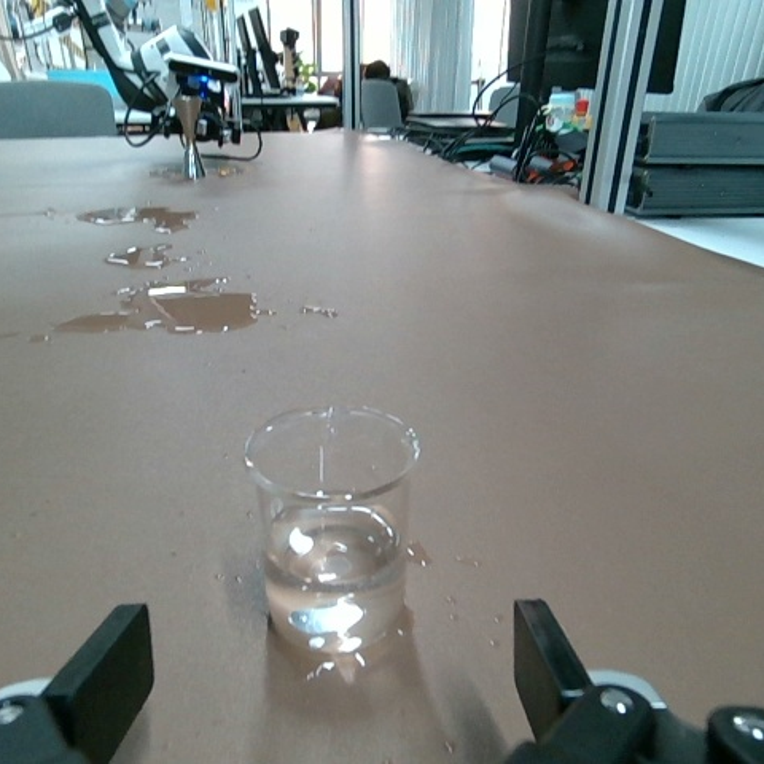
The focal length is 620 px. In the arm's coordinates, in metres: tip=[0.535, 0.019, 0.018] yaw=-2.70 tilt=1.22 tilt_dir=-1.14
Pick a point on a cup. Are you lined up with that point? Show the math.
Cup: at (328, 468)
Going straight down, the gripper lands at: (336, 689)
Error right in the picture ≈ -0.008 m
Error up in the picture ≈ 0.109 m
Picture right, in the arm's axes = (cos(yaw), sin(yaw)) = (cos(-2.70), sin(-2.70)) = (-0.904, -0.427)
Picture up, in the arm's axes = (-sin(yaw), cos(yaw)) = (0.427, -0.904)
Move = error right × picture right + error up × picture up = -0.008 × (-0.904, -0.427) + 0.109 × (0.427, -0.904) = (0.054, -0.095) m
Goal = tip + move = (0.535, 0.019) + (0.054, -0.095) = (0.589, -0.076) m
Distance to move = √(0.054² + (-0.095)²) = 0.109 m
Lined up (within 0.02 m)? 0.109 ≥ 0.02, so no
